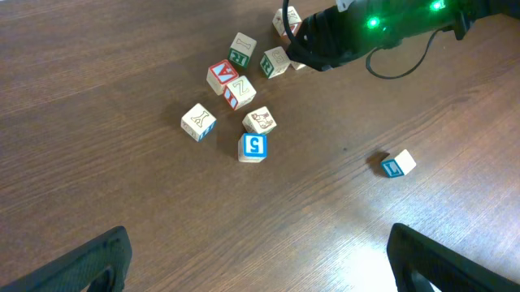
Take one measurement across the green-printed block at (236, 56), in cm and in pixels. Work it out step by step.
Actual size: about 3.0 cm
Edges: (229, 53), (248, 63)
Size in pixels = sqrt((248 - 229)^2 + (63 - 53)^2) = 21 px
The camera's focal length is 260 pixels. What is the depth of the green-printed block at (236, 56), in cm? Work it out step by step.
Distance = focal length * actual size / size in pixels = 260 * 3.0 / 21 = 37.1 cm
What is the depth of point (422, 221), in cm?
41.0
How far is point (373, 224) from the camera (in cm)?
38.3
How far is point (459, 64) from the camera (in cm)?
55.0
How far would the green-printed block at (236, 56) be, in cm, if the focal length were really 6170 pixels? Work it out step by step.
Distance = focal length * actual size / size in pixels = 6170 * 3.0 / 21 = 881.4 cm
